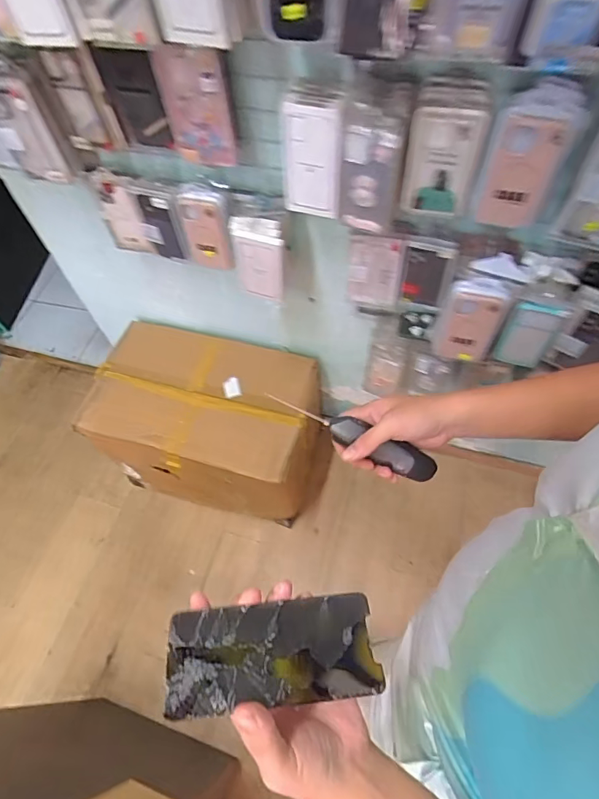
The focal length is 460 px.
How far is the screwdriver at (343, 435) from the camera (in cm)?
55.6
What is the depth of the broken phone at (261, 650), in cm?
33.1
